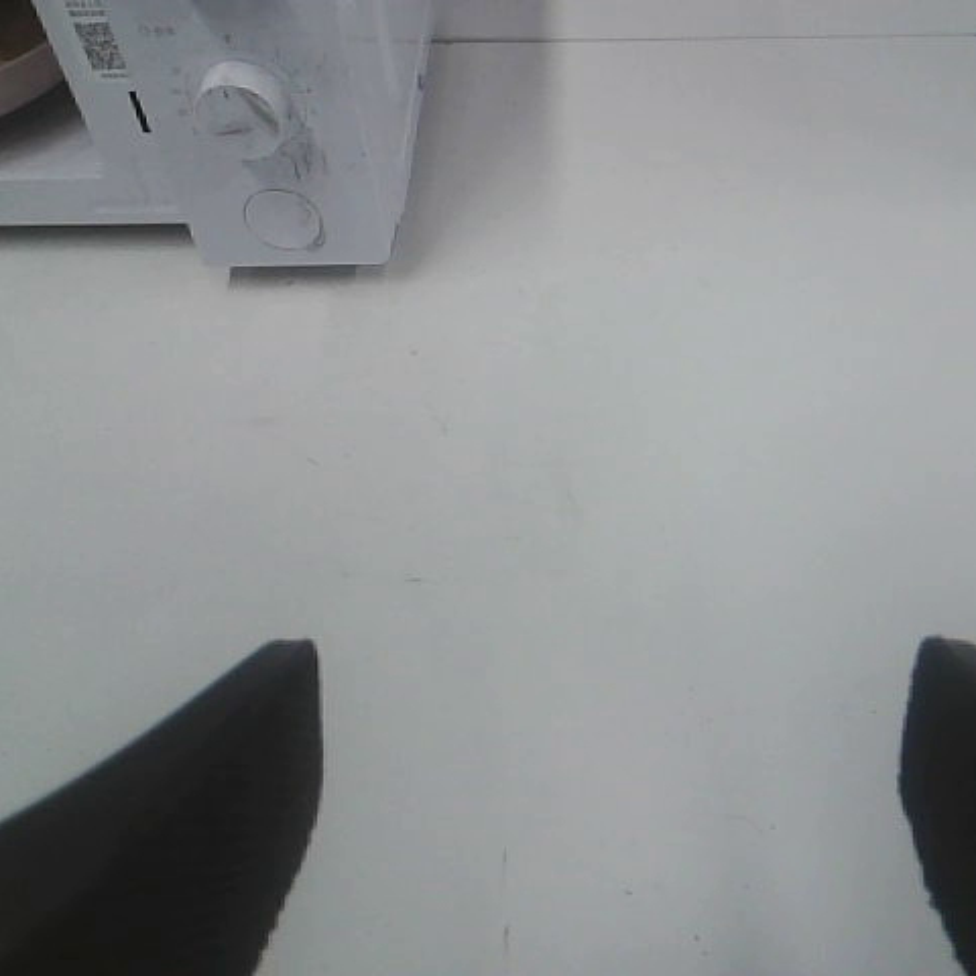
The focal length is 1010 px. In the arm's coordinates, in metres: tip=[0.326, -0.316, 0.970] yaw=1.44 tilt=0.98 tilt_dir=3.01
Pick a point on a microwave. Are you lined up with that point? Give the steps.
Microwave: pixel (253, 123)
Spot straight below the gripper: below the image
Gap right in the image ≈ -0.146 m
Gap up in the image ≈ 0.318 m
Image right, in the arm's axes = (cos(yaw), sin(yaw)) = (cos(1.44), sin(1.44)) = (0.130, 0.991)
Image up, in the arm's axes = (-sin(yaw), cos(yaw)) = (-0.991, 0.130)
Move = gap right × image right + gap up × image up = -0.146 × (0.130, 0.991) + 0.318 × (-0.991, 0.130) = (-0.334, -0.103) m
Target = tip + move = (0.326, -0.316) + (-0.334, -0.103) = (-0.008, -0.419) m
Length of the move = √((-0.334)² + (-0.103)²) = 0.350 m
Lined up (within 0.02 m)? 0.350 ≥ 0.02, so no
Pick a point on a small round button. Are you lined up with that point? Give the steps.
Small round button: pixel (283, 218)
Spot straight below the gripper: below the image
Gap right in the image ≈ -0.150 m
Gap up in the image ≈ 0.330 m
Image right, in the arm's axes = (cos(yaw), sin(yaw)) = (cos(1.44), sin(1.44)) = (0.130, 0.991)
Image up, in the arm's axes = (-sin(yaw), cos(yaw)) = (-0.991, 0.130)
Move = gap right × image right + gap up × image up = -0.150 × (0.130, 0.991) + 0.330 × (-0.991, 0.130) = (-0.347, -0.106) m
Target = tip + move = (0.326, -0.316) + (-0.347, -0.106) = (-0.021, -0.422) m
Length of the move = √((-0.347)² + (-0.106)²) = 0.363 m
Lined up (within 0.02 m)? 0.363 ≥ 0.02, so no
